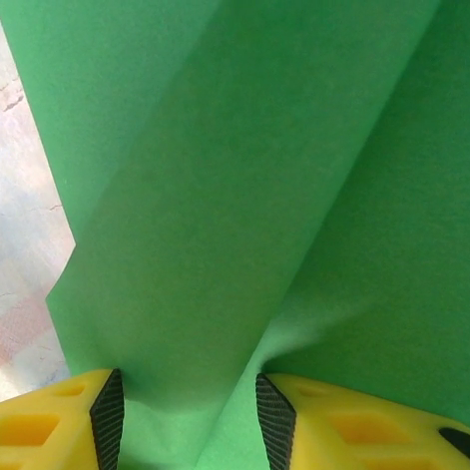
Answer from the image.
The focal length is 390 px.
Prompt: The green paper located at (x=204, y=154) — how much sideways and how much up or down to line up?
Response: Right: 0.0 in; up: 2.3 in

